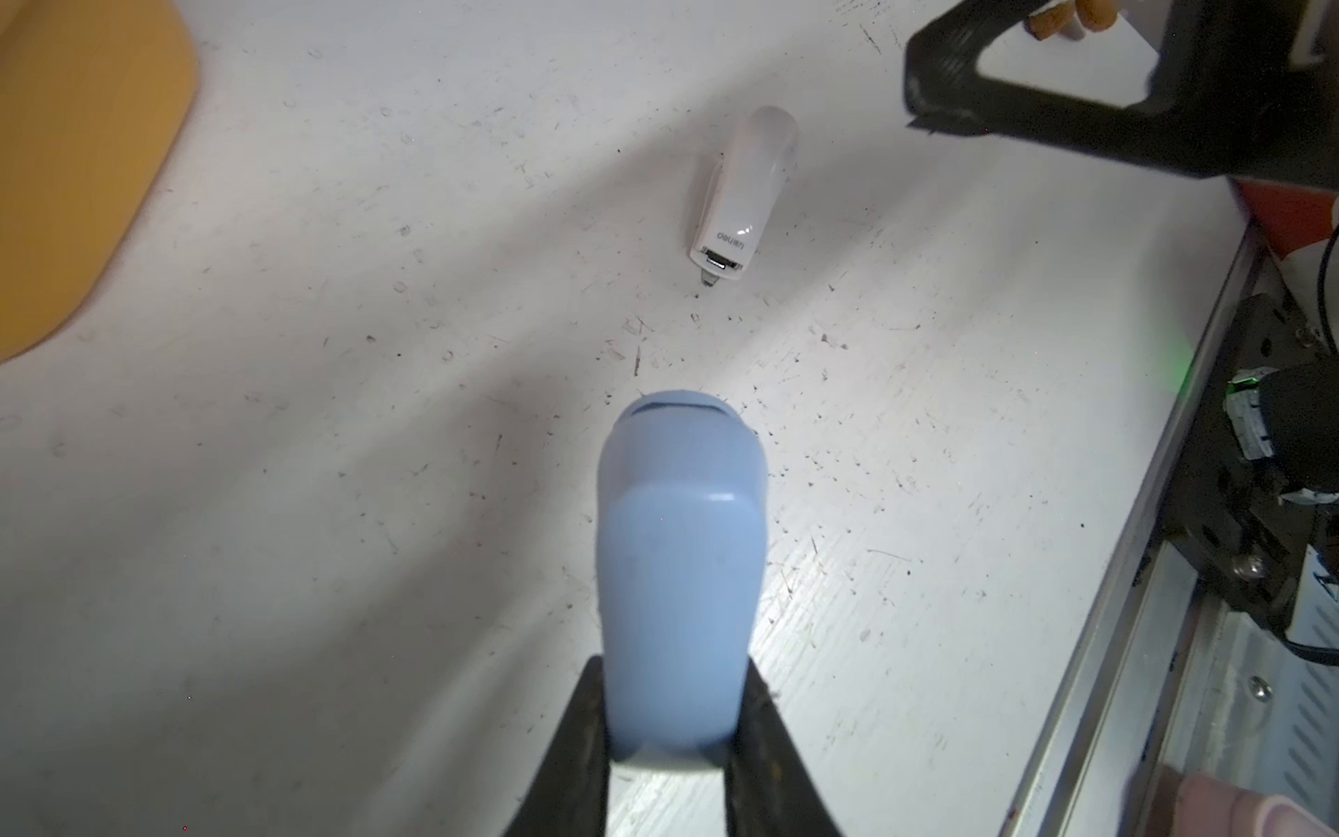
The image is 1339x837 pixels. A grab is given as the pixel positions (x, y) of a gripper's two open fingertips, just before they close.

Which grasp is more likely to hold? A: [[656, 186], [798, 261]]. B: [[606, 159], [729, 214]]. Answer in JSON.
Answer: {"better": "A", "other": "finger_hits_object"}

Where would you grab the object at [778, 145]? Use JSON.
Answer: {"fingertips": [[682, 191], [780, 239]]}

